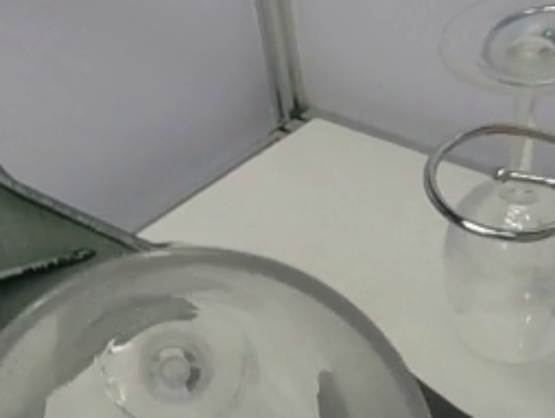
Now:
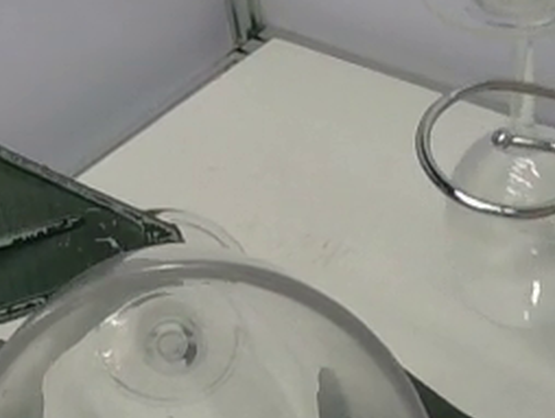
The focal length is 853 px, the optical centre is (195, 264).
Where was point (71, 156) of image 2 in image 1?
[117, 224]
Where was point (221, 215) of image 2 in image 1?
hidden
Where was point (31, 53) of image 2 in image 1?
[84, 126]
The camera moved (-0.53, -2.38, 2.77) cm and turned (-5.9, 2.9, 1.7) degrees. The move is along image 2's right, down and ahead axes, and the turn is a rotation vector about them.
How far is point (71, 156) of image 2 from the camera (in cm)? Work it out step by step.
Same point in image 1: (117, 224)
Lens distortion: small
Without the rotation = (117, 224) rotated by (5.9, -2.9, -1.7) degrees = (70, 138)
Disparity in y = 138 - 156 = -18 px
Pixels from centre = 138 - 264 = -126 px
Depth = (focal length * move down - pixels from centre * move ahead) / disparity = (853 * (-2.38) - (-126) * 2.77) / (-18) = (-2030.14 - (-349.02)) / (-18) = -1681.12 / (-18) = 93.4 cm
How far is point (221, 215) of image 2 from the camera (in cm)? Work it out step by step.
Same point in image 1: hidden, so can't triangulate
Depth by eye ~ 75.9 cm
